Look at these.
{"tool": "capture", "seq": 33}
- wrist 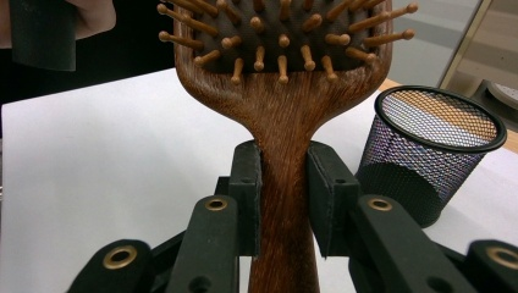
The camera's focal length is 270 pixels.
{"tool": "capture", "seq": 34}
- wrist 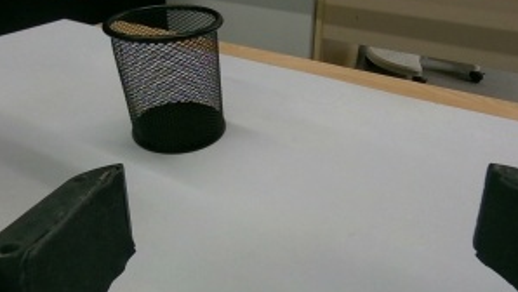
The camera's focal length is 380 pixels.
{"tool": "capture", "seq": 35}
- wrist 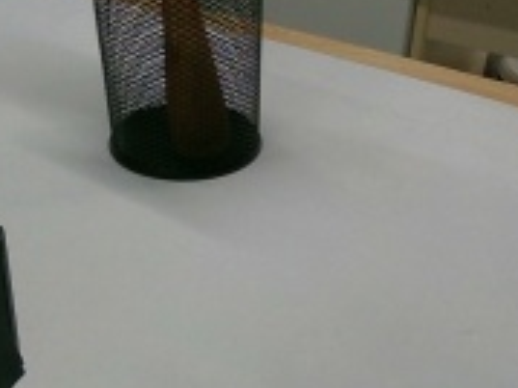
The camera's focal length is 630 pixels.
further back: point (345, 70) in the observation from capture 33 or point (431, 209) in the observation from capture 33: Point (431, 209) in the observation from capture 33
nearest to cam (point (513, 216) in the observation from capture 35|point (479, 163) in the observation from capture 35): Point (513, 216) in the observation from capture 35
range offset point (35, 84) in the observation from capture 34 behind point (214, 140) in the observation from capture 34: 10.5 centimeters
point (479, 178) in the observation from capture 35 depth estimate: 32.9 centimeters
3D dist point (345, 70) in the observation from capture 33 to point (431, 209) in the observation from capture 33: 19.8 centimeters
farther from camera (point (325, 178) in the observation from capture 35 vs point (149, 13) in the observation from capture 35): Point (325, 178) in the observation from capture 35
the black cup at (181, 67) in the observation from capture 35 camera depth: 28.9 centimeters
